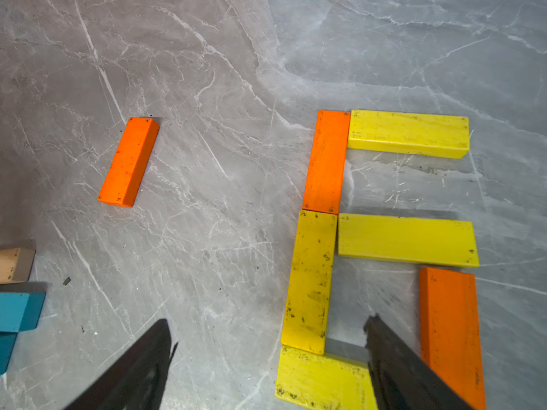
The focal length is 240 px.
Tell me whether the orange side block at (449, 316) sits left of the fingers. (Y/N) N
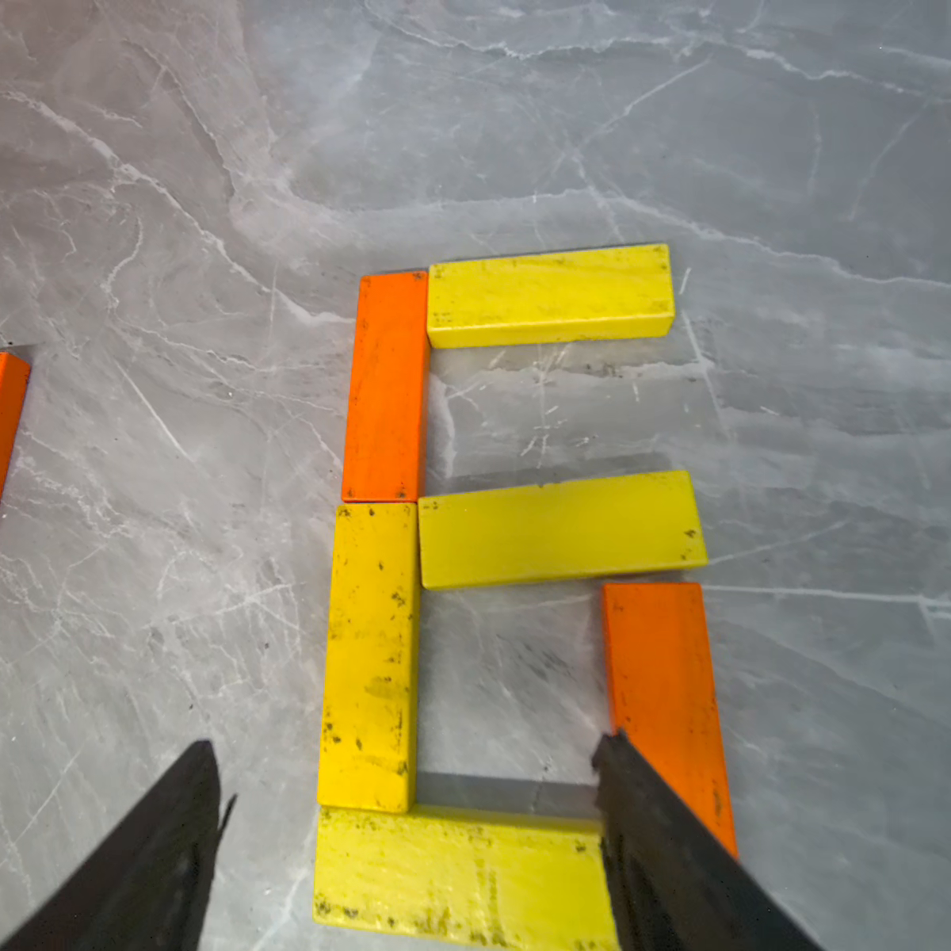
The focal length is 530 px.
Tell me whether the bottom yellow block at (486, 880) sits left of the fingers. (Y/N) N
